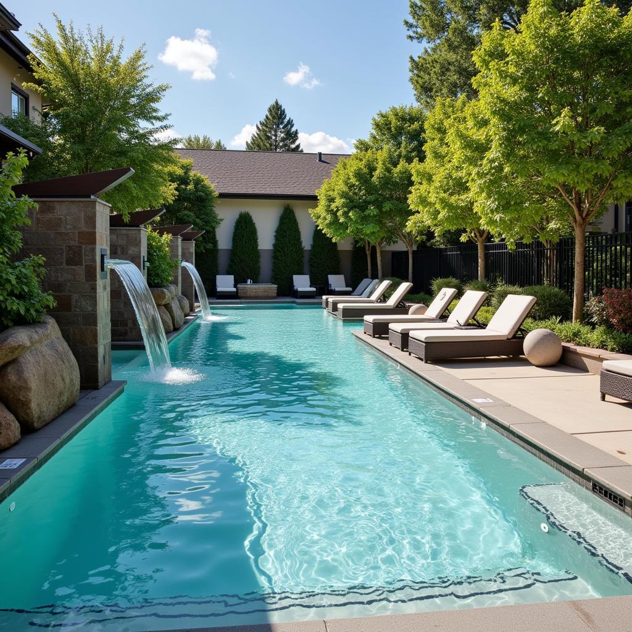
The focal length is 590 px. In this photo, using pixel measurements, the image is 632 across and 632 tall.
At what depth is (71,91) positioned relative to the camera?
1534cm

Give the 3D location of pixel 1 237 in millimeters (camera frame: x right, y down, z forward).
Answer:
(-3183, -797, 5980)

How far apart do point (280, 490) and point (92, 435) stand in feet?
7.90

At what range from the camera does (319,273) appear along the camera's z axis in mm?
29562

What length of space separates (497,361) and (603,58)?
502 cm

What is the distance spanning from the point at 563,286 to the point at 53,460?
11021mm

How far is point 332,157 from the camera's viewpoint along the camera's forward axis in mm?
34406

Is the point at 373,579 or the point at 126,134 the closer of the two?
the point at 373,579

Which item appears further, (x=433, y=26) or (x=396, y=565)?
(x=433, y=26)

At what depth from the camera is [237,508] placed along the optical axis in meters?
4.18

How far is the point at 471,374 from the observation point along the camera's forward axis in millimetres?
8391

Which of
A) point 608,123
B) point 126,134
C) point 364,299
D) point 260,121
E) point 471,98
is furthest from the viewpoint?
point 260,121

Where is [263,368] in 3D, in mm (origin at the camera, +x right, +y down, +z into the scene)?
(-854, 844, 9562)

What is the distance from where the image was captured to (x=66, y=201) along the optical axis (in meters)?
7.25

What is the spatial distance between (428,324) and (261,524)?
764 centimetres

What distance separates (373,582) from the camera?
321cm

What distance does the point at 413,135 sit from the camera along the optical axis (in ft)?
79.0

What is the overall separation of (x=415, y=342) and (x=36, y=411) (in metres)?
6.12

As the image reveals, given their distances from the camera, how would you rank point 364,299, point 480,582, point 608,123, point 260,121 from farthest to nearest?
point 260,121
point 364,299
point 608,123
point 480,582

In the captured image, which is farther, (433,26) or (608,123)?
(433,26)

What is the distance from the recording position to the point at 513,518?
3988mm

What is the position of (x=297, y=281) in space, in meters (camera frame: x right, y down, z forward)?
(-0.89, -1.63, 28.08)

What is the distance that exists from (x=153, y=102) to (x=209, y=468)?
13521 millimetres
